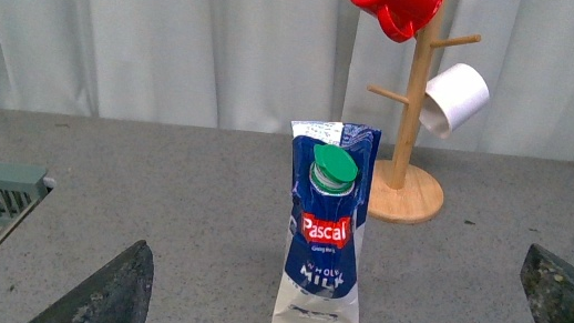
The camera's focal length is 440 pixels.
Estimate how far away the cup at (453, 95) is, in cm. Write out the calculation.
Real size ~ 8.7 cm
Edge pixels: (422, 123), (478, 74)
Size in pixels = sqrt((478 - 422)**2 + (123 - 74)**2) = 74 px
Distance = focal length * real size / size in pixels = 440 * 8.7 / 74 = 51.7 cm
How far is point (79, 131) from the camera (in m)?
0.70
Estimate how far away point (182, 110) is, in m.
0.73
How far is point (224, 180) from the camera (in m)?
0.61
